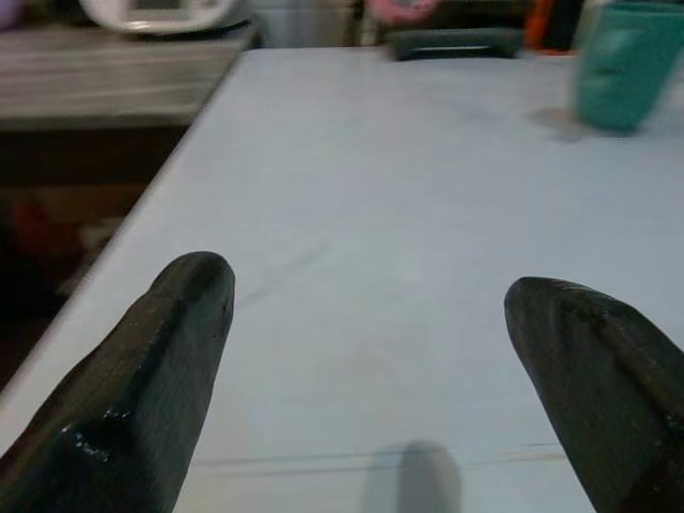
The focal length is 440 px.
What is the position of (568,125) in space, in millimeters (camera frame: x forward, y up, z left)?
(413, 126, -210)

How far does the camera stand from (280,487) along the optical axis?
13.7 centimetres

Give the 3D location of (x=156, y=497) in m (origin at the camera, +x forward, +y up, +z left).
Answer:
(0.066, -0.036, 0.029)

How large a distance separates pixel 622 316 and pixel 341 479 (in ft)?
0.336

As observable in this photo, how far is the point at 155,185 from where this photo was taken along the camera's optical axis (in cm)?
31.4

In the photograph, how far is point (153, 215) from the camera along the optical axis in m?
0.279

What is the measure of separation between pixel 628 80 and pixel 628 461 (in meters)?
0.391

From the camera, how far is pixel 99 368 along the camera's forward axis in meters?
0.062

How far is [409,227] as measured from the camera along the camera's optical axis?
0.864 ft

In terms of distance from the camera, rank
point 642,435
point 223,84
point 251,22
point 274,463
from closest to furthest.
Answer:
1. point 642,435
2. point 274,463
3. point 223,84
4. point 251,22

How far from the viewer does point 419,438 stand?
0.496 feet

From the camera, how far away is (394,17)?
68.4 centimetres

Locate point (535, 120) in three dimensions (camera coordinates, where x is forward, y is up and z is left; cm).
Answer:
(42.6, 13.5, -18.5)

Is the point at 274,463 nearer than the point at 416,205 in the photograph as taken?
Yes

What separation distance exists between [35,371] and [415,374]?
6.06 inches

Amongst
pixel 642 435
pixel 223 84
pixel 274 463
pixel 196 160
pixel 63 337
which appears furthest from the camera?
pixel 223 84

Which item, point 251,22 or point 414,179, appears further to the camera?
point 251,22

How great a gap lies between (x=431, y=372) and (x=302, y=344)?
54 mm

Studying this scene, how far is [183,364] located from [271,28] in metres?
1.148

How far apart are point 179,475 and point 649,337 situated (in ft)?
0.263

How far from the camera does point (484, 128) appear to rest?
0.407 meters

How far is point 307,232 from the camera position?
259 millimetres

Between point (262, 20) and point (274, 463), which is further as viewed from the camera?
point (262, 20)
